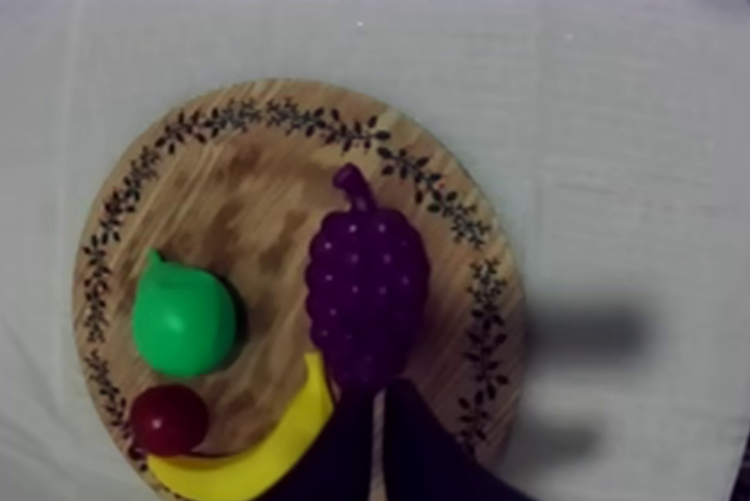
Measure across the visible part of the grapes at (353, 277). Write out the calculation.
Physical span: about 6.7 cm
Edge pixels: (307, 270), (428, 290)
Span in pixels = sqrt((428 - 307)^2 + (290 - 270)^2) = 123 px
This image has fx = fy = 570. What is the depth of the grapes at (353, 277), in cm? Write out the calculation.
Distance from the camera = focal length * physical span / span in pixels = 570 * 6.7 / 123 = 31.0 cm
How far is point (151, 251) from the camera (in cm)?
37.9
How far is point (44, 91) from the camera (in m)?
0.402
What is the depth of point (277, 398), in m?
0.372
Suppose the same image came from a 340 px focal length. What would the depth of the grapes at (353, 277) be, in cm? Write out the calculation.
Distance from the camera = focal length * physical span / span in pixels = 340 * 6.7 / 123 = 18.5 cm
